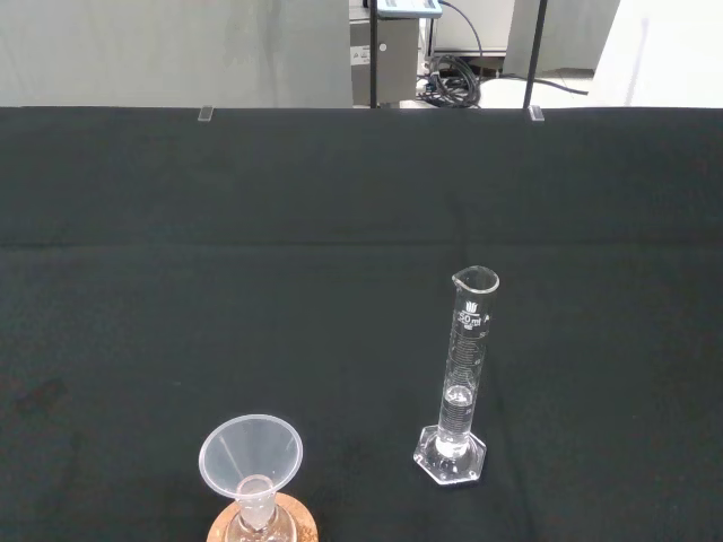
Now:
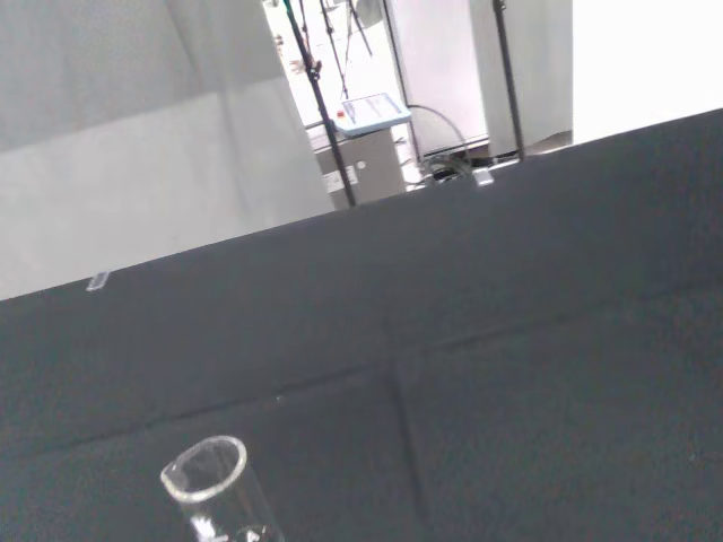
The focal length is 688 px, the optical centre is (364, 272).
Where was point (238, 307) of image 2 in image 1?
[338, 171]
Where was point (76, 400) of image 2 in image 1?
[215, 211]
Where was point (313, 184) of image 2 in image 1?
[340, 53]
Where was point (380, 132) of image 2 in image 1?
[409, 21]
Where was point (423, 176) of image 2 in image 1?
[428, 71]
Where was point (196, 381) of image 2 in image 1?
[312, 220]
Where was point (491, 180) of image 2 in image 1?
[543, 119]
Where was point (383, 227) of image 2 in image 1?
[455, 135]
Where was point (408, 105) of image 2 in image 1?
[440, 1]
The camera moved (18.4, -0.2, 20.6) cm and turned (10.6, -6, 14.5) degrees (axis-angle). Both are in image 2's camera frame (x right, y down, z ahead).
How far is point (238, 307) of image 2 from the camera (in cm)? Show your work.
Same point in image 1: (338, 171)
Lens distortion: small
With the camera's turn undone = (338, 171) rotated by (-10.6, 6, -14.5) degrees = (401, 298)
Parallax in x = 401 - 238 = 163 px
Pixels from centre = 401 - 364 = 37 px
Depth = (focal length * move right - pixels from centre * move ahead) / parallax = (688 * 18.4 - 37 * 20.6) / 163 = (12659.2 - 762.2) / 163 = 11897 / 163 = 73.0 cm
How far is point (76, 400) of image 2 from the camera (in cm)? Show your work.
Same point in image 1: (215, 211)
Lens distortion: small
With the camera's turn undone = (215, 211) rotated by (-10.6, 6, -14.5) degrees = (294, 367)
Parallax in x = 294 - 76 = 218 px
Pixels from centre = 294 - 364 = -70 px
Depth = (focal length * move right - pixels from centre * move ahead) / parallax = (688 * 18.4 - (-70) * 20.6) / 218 = (12659.2 - (-1442)) / 218 = 14101.2 / 218 = 64.7 cm
